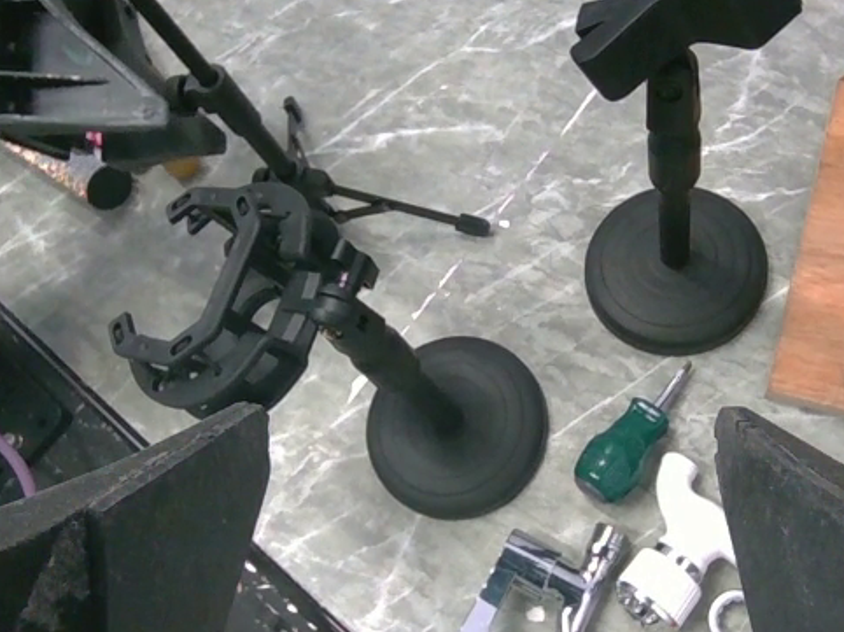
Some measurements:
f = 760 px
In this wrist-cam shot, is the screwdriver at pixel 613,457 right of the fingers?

yes

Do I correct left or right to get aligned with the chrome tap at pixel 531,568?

right

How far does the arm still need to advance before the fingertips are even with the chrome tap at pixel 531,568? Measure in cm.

about 7.8 centimeters

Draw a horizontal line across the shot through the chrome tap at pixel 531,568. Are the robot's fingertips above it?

yes

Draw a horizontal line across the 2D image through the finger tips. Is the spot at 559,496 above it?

no

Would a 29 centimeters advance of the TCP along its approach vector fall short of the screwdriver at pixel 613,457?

no

